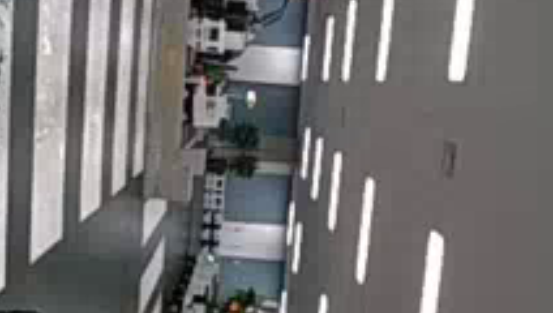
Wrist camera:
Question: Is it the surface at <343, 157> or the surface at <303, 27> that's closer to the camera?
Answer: The surface at <343, 157>.

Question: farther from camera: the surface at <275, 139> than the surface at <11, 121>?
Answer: Yep.

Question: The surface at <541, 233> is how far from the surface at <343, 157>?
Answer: Approximately 5.67 m.

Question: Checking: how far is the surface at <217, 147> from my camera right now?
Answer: Approximately 14.01 m.

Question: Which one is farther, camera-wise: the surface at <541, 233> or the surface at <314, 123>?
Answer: The surface at <314, 123>.

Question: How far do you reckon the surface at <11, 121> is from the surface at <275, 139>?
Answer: Approximately 11.30 m.

